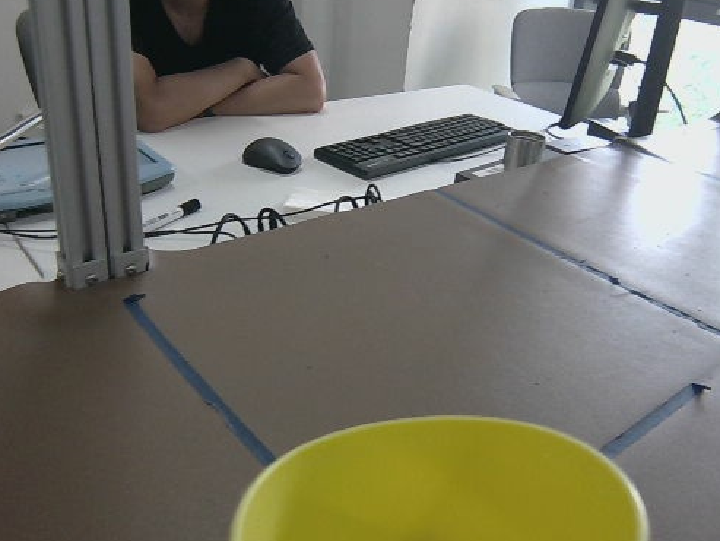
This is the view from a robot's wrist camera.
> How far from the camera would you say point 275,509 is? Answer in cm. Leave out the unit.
14.3
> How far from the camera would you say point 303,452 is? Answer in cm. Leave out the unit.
15.2
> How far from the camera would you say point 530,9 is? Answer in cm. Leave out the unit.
210.7
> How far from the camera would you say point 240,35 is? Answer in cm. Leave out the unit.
133.5
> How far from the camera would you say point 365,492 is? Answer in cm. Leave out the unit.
15.6
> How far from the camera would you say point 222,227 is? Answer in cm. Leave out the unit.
79.1
